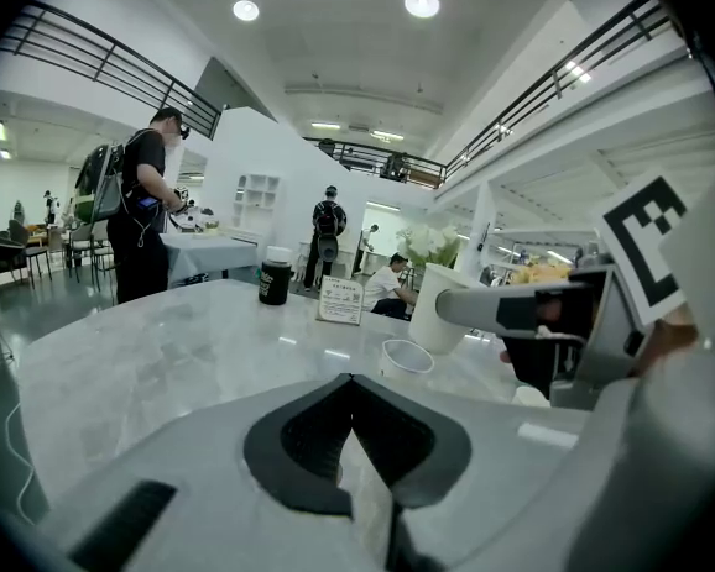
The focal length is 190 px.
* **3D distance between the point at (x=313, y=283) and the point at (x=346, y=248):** 3.1 ft.
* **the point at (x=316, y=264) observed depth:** 9.8 ft.
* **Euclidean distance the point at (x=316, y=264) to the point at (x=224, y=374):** 9.3 ft.
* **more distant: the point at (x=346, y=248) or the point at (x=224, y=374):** The point at (x=346, y=248).
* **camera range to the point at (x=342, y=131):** 14.9 ft.
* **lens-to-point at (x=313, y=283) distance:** 10.4 ft.
